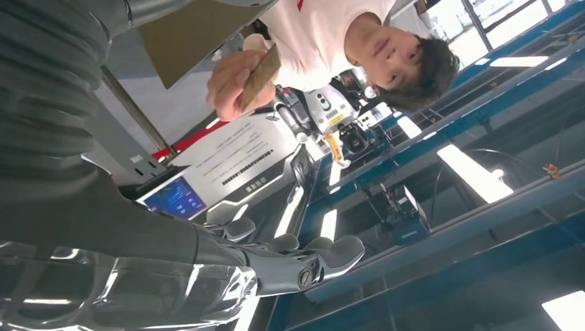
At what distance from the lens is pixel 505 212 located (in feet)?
6.346

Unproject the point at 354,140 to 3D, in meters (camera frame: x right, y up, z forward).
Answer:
(0.440, 0.206, 2.096)

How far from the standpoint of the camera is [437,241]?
2.120 metres

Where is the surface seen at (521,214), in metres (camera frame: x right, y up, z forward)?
(1.505, -0.296, 1.924)

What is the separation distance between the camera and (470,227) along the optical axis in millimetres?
2029

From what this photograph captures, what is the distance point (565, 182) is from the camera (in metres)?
1.773

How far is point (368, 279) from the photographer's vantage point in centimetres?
236.3

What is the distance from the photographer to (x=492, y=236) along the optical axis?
199.7cm

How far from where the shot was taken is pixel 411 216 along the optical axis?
6.707 feet

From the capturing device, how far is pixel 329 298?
98.54 inches

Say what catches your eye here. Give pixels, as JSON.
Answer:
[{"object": "card", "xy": [259, 73]}]
